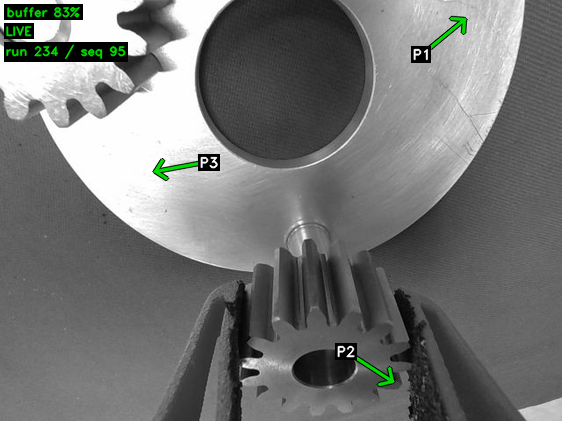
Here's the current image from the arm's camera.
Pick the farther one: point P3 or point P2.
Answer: point P3
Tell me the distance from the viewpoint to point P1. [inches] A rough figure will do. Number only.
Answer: 4
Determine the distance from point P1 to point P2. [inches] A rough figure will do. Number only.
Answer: 4
